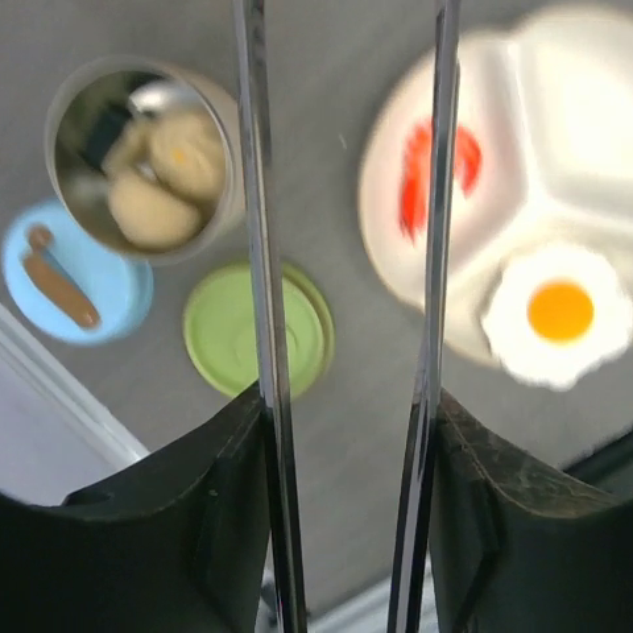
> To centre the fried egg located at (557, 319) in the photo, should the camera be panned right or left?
Right
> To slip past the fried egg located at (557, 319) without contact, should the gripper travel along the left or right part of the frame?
Left
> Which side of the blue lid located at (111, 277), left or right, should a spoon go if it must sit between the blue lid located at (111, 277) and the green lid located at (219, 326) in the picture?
Right
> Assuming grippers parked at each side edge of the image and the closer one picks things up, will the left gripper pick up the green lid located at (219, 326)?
Yes
